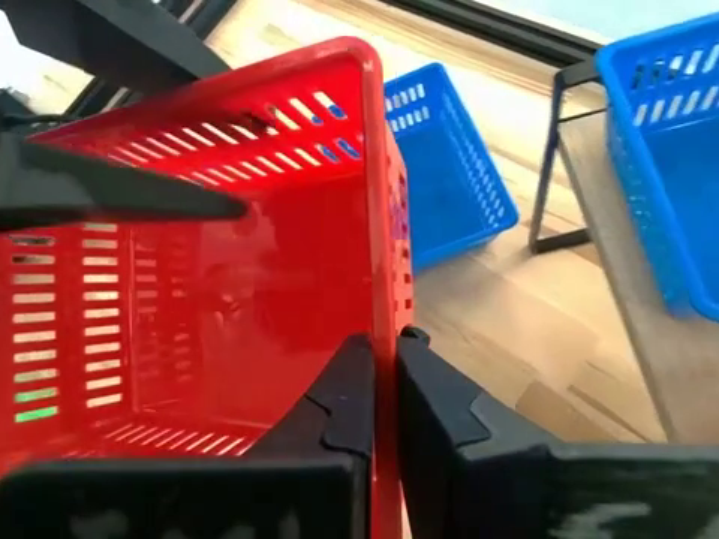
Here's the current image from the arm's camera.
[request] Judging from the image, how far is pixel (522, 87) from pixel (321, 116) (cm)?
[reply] Estimated: 35.9 centimeters.
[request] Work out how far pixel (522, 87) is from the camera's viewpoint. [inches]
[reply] Estimated at 17.1 inches.
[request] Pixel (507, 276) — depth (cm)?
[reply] That's 38.3 centimeters.
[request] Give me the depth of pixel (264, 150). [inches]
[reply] Somewhere near 6.0 inches.
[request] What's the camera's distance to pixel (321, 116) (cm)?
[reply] About 13.3 centimeters.
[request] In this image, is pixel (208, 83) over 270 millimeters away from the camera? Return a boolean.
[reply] false
